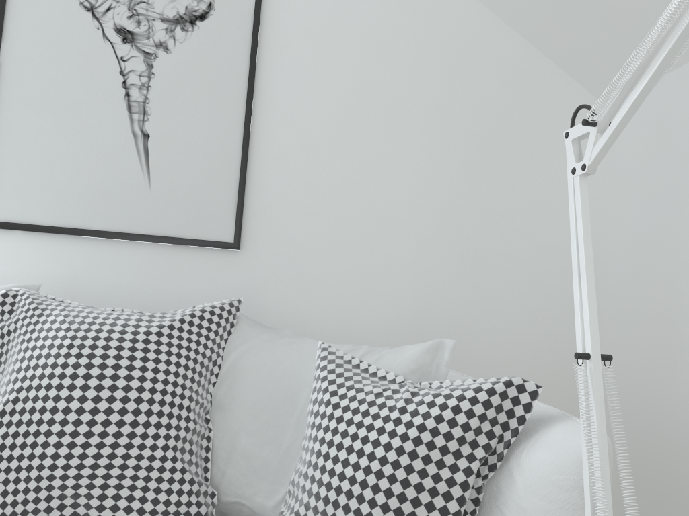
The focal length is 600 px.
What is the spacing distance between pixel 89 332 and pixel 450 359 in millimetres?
733

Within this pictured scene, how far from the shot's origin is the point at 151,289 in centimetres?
170

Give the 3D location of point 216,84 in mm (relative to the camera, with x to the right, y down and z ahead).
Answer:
(-377, -510, 1755)

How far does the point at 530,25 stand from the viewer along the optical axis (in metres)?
1.87

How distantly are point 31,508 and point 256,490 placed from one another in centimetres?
40

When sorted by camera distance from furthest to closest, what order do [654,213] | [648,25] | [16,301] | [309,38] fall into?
[309,38] → [654,213] → [648,25] → [16,301]

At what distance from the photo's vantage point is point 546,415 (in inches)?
37.0

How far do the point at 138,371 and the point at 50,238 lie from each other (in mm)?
700

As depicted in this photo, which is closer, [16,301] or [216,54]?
[16,301]

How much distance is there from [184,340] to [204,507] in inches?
13.1

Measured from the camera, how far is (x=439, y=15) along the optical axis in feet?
6.22

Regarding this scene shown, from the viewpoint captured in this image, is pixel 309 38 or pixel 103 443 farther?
pixel 309 38

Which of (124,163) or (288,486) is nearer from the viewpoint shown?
(288,486)

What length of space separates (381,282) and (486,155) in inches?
21.0

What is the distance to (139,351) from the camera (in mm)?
1198

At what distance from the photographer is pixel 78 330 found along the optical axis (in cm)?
121

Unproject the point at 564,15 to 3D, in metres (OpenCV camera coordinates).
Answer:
(0.64, -0.71, 1.74)

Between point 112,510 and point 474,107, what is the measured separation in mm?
1500

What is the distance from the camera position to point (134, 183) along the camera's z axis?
170 centimetres

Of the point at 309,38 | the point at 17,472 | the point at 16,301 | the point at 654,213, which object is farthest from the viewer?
the point at 309,38

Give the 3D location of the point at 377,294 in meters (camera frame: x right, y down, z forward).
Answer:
(0.10, 0.11, 1.81)

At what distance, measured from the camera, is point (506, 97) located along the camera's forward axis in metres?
1.92

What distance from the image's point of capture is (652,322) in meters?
1.66
